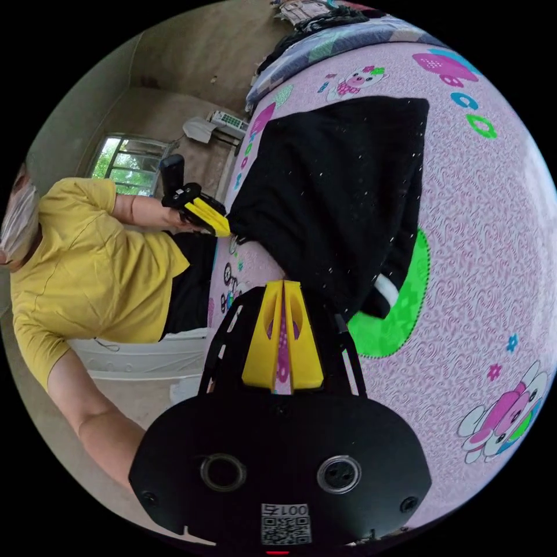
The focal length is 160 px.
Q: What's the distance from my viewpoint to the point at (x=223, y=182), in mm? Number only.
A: 2318
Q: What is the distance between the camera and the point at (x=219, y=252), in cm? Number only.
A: 45.1
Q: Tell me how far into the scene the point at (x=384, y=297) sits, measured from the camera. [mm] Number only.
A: 117
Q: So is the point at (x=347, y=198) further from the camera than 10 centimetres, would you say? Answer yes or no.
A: Yes
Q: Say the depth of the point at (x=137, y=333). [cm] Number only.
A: 35.9
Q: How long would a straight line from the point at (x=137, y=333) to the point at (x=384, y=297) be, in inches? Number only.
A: 22.3
